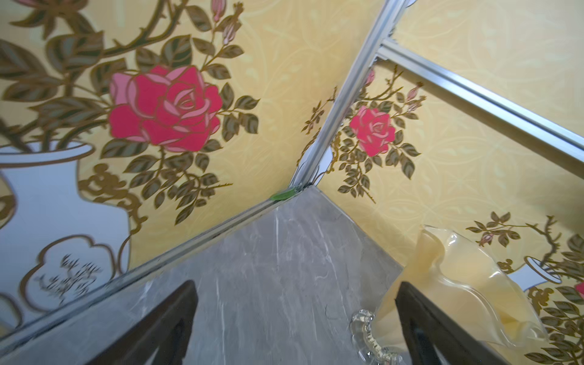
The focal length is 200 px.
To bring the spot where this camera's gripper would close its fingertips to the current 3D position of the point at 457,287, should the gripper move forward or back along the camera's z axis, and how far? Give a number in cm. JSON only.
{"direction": "forward", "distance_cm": 12.5}

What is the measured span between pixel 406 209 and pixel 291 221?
0.314 m

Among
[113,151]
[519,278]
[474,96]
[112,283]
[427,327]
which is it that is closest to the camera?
[427,327]

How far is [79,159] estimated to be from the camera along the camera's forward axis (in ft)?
0.643

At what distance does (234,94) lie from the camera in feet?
0.950

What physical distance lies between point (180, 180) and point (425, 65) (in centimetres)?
52.3

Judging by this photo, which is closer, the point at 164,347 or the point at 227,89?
the point at 164,347

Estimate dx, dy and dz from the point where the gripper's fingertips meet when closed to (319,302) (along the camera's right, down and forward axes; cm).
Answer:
(4.9, 17.1, 28.9)

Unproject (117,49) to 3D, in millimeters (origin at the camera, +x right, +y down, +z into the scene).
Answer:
(-149, -101, 172)

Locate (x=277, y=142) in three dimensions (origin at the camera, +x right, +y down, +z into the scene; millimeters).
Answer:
(-36, -73, 452)

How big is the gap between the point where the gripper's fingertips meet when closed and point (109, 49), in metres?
0.225

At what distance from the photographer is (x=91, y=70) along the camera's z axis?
0.549ft

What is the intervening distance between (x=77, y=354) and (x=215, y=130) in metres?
0.295

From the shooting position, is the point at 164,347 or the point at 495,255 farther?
the point at 495,255

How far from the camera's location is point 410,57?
44.5cm

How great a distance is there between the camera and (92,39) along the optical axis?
158 mm

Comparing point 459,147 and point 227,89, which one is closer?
point 227,89

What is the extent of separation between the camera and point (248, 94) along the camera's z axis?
1.015 ft

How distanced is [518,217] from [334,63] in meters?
0.496

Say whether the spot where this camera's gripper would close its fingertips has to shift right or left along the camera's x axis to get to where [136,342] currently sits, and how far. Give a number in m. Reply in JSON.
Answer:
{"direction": "left", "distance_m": 0.048}

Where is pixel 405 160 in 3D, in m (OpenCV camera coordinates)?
(0.290, -0.040, 0.529)

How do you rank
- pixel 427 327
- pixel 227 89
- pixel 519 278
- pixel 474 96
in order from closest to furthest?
1. pixel 427 327
2. pixel 227 89
3. pixel 474 96
4. pixel 519 278

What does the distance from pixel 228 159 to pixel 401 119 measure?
1.403 ft

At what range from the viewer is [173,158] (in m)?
0.275

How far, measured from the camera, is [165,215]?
0.323 metres

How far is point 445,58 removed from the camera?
1.413ft

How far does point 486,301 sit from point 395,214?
37.5 centimetres
